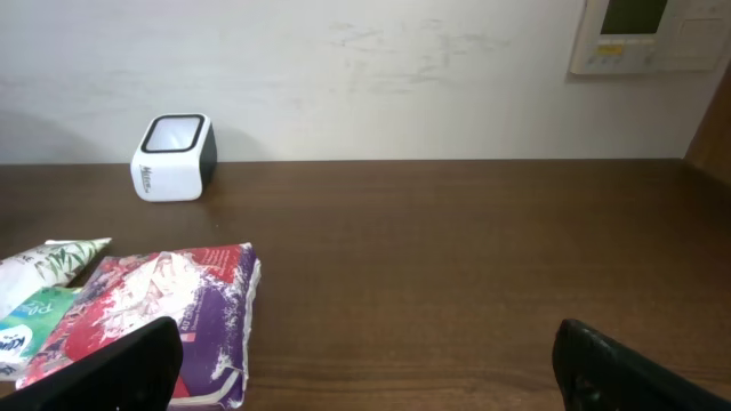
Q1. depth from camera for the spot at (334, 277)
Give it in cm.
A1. Around 37.3 cm.

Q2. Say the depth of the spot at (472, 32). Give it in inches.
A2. Estimated at 21.2 in.

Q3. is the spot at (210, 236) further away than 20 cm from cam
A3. yes

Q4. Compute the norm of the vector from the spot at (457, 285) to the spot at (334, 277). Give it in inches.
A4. That's roughly 4.8 in.

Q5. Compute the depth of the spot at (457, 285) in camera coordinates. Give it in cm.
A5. Depth: 36.2 cm.

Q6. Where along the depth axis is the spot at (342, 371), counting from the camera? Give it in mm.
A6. Somewhere near 279 mm.

